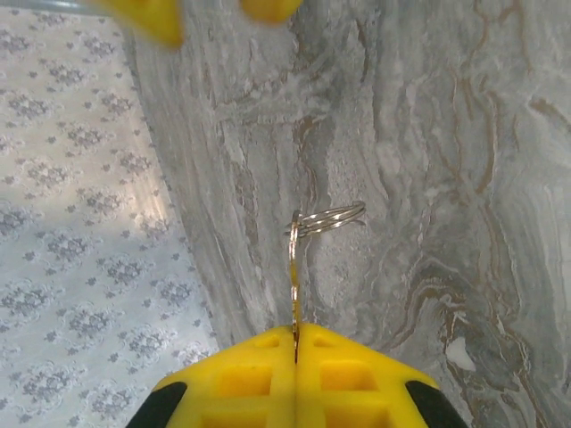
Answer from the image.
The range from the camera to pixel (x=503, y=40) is 16.6 cm.
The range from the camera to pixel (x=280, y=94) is 30.4 cm.
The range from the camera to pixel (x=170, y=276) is 57.3 cm.
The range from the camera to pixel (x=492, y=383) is 20.4 cm.
